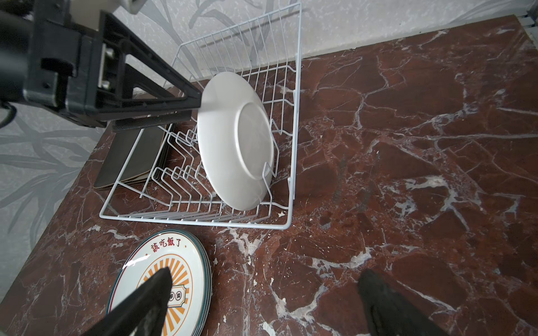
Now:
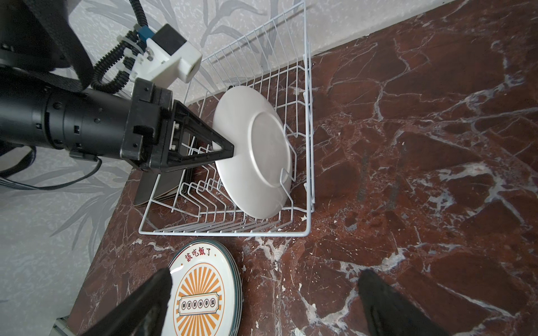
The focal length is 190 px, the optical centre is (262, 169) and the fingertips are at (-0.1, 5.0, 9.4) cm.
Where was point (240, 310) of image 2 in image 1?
[208, 304]
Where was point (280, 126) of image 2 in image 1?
[267, 120]
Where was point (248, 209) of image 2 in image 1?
[228, 199]
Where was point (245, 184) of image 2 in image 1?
[228, 172]
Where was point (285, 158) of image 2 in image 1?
[268, 153]
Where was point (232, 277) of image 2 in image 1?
[202, 270]
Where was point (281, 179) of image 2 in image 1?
[263, 173]
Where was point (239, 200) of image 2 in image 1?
[220, 188]
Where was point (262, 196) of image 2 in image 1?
[242, 187]
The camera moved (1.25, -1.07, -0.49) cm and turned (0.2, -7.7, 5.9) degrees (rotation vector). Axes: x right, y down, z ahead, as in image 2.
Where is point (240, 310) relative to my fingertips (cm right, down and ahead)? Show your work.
Match in image 1: (208, 304)
Lens distortion: small
Without the rotation = (208, 304) rotated by (-0.2, 7.7, -5.9) degrees = (248, 305)
Parallax in x = 248 − 240 = 8 px, too small to triangulate
Depth by eye ≈ 30.2 cm
Right of the camera ≈ -3.4 cm
Down from the camera ≈ 21.1 cm
Offset = (right, down, depth) − fingertips = (-3.4, 21.1, 30.2) − (-0.1, 5.0, 9.4) = (-3.3, 16.1, 20.8) cm
Between the fingers? no
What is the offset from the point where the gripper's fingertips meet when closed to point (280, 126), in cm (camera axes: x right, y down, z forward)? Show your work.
Match in image 1: (267, 120)
Lens distortion: small
Without the rotation = (267, 120) rotated by (-0.2, 7.7, -5.9) degrees = (288, 119)
Parallax in x = 288 − 280 = 8 px, too small to triangulate
Depth by eye ≈ 32.8 cm
Right of the camera ≈ 3.2 cm
Down from the camera ≈ -7.0 cm
Offset = (right, down, depth) − fingertips = (3.2, -7.0, 32.8) − (-0.1, 5.0, 9.4) = (3.3, -12.0, 23.4) cm
Between the fingers? no
